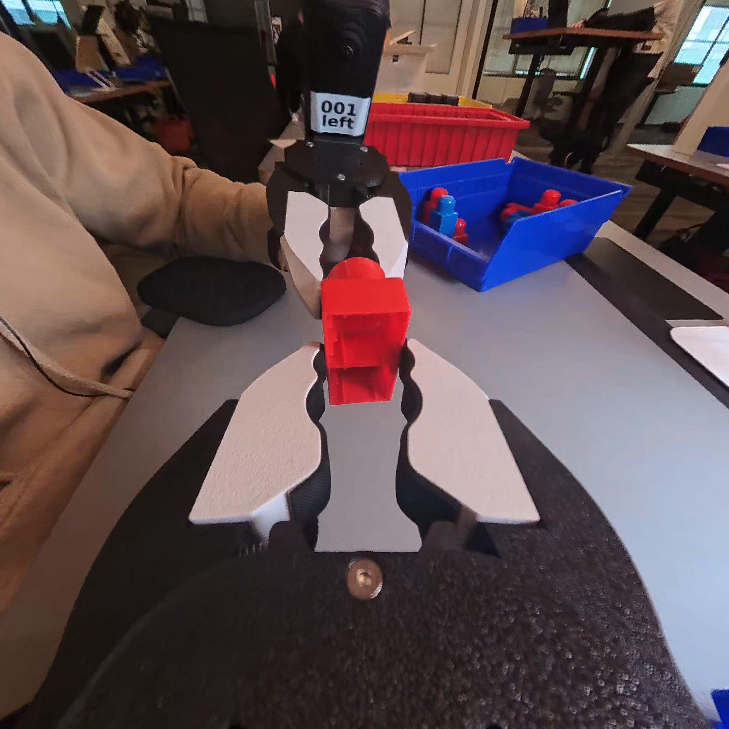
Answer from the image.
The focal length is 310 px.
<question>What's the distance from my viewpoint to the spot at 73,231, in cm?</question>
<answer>28 cm</answer>
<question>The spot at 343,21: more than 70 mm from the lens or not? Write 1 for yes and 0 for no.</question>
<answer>1</answer>
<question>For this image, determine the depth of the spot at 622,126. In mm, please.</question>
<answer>4354 mm</answer>
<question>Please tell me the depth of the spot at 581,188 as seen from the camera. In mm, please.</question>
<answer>504 mm</answer>
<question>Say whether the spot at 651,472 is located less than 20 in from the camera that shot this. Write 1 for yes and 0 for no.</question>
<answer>1</answer>
